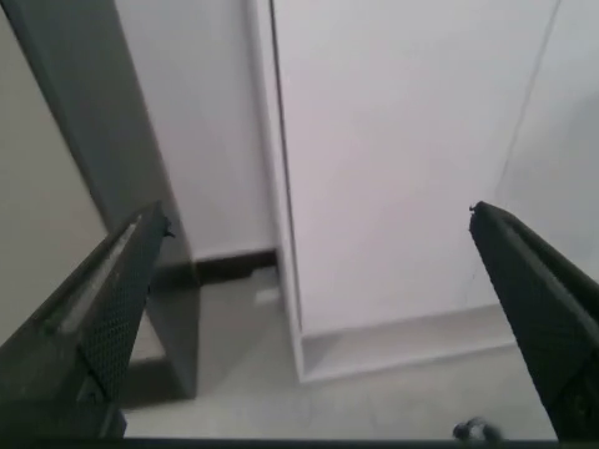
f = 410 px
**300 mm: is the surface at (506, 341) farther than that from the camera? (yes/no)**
yes

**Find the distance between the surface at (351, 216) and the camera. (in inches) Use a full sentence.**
The surface at (351, 216) has a depth from the camera of 16.8 in.

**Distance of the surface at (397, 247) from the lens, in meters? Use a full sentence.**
From where the picture was taken, the surface at (397, 247) is about 0.474 m away.

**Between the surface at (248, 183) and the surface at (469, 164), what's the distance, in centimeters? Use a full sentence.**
The vector from the surface at (248, 183) to the surface at (469, 164) has a length of 35.8 cm.

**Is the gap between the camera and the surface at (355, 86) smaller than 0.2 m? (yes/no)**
no

